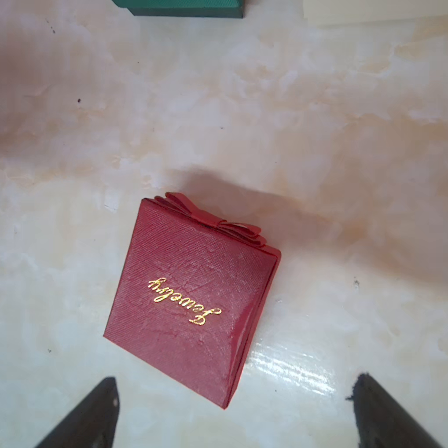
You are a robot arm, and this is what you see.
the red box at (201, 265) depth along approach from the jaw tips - 6.7 centimetres.
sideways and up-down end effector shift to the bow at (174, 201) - Left 3.4 centimetres, up 2.5 centimetres.
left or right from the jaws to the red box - Left.
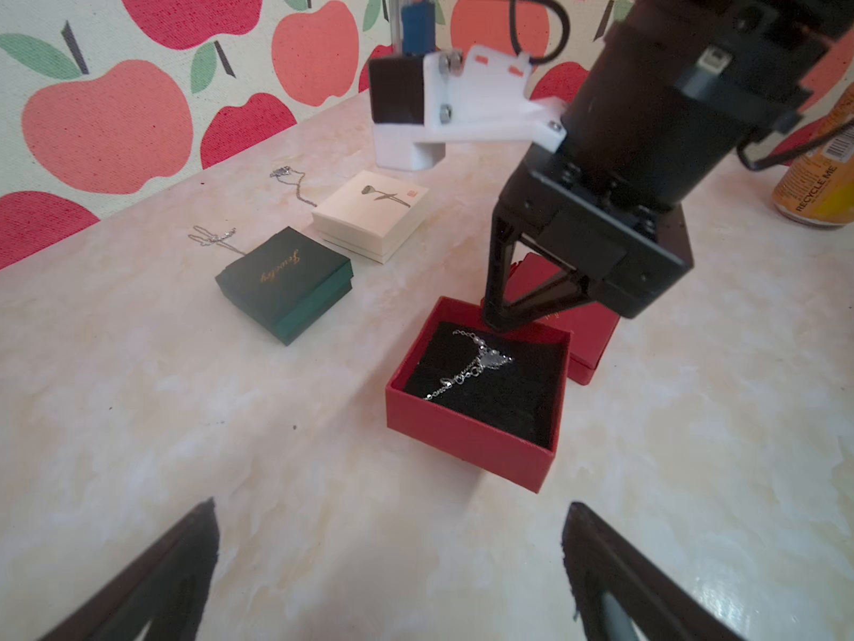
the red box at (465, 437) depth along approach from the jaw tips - 6.0 centimetres.
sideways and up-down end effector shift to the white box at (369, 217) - Left 2.3 centimetres, up 0.8 centimetres.
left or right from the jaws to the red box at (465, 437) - Right.
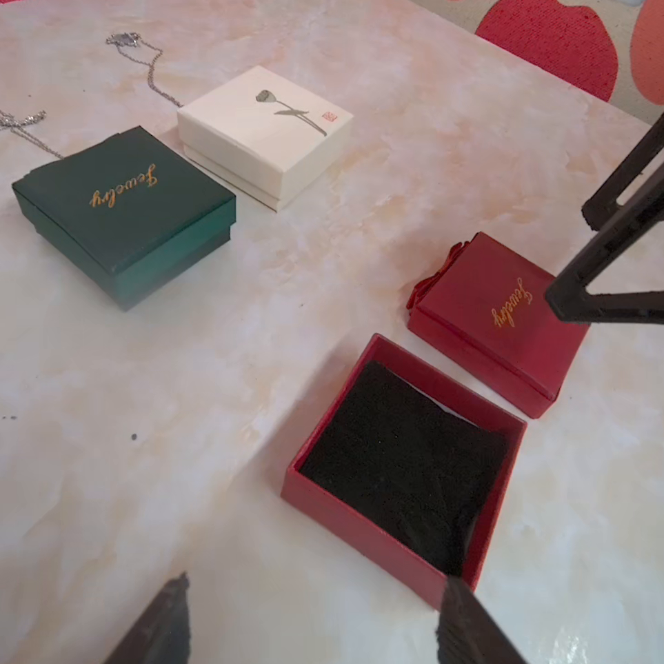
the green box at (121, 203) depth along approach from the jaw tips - 18.8 centimetres.
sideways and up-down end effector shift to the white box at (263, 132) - Left 3.5 centimetres, up 6.1 centimetres.
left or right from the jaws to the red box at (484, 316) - Right.
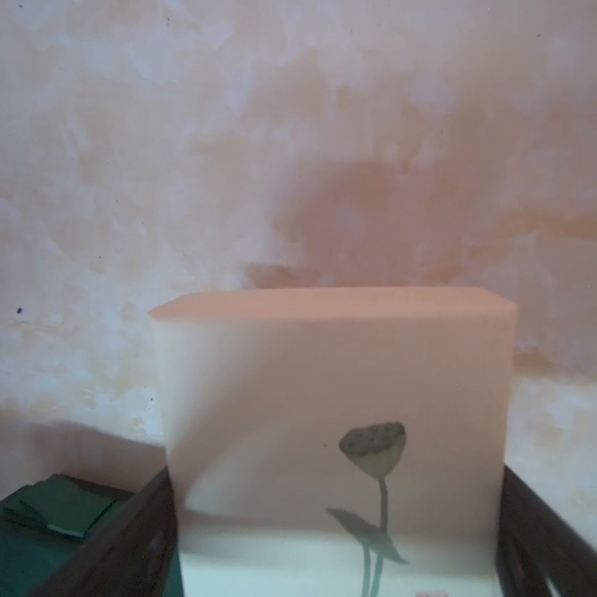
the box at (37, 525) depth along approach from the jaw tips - 2.2 centimetres.
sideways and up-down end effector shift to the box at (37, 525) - Left 12.2 centimetres, down 5.5 centimetres.
